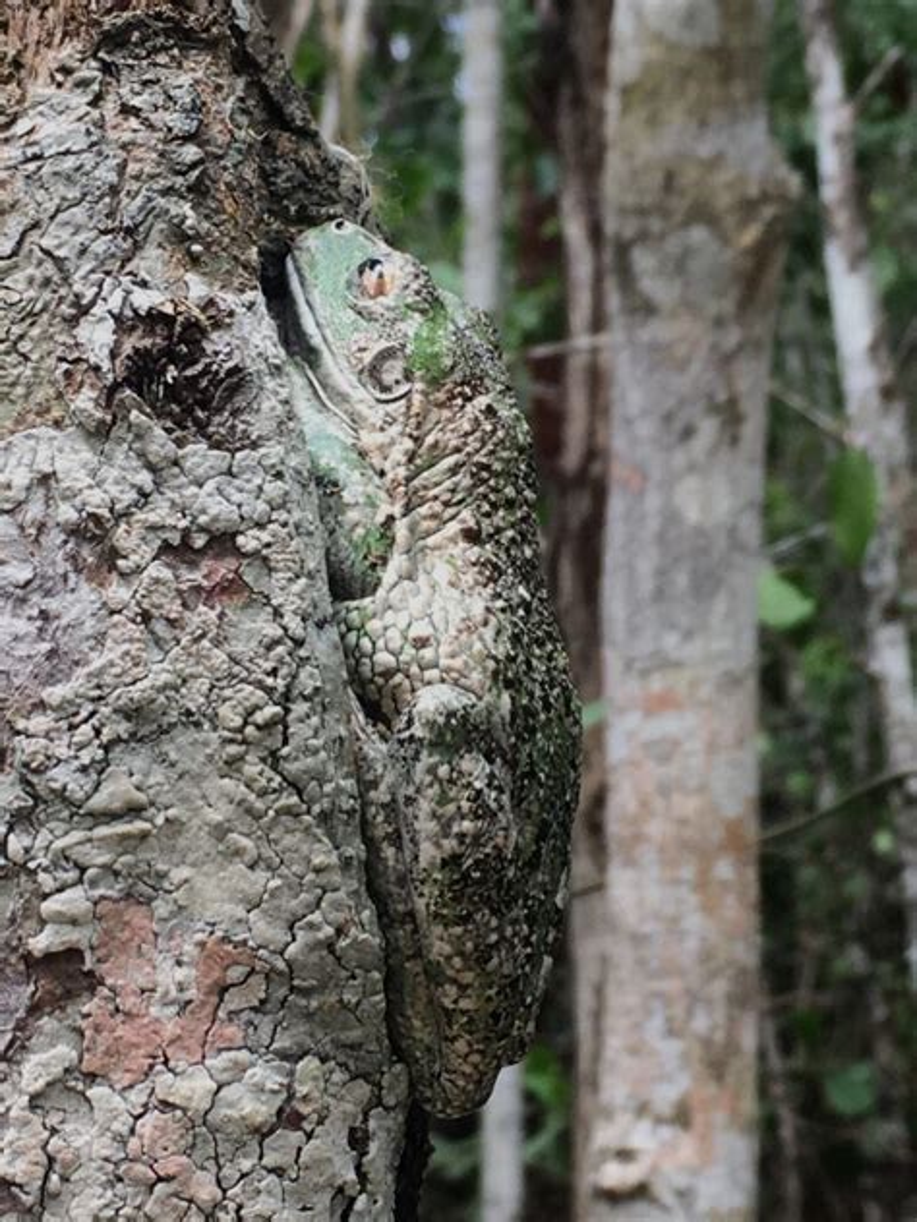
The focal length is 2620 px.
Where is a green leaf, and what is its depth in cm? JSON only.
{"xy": [852, 503], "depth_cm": 122.3}
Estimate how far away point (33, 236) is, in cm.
56.8
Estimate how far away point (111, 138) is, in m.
0.574
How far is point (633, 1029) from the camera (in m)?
1.078
